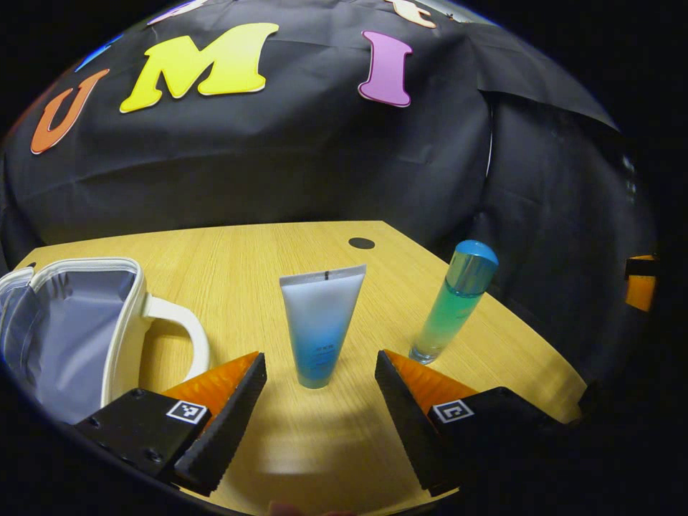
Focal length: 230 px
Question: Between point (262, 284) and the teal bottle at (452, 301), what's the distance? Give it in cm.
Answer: about 22.9 cm

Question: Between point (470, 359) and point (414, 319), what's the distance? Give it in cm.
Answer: about 9.2 cm

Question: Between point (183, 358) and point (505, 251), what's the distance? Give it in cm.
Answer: about 82.6 cm

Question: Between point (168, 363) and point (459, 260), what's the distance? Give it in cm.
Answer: about 27.0 cm

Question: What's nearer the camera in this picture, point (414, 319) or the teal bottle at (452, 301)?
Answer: the teal bottle at (452, 301)

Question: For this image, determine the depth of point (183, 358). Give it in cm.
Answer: about 15.5 cm

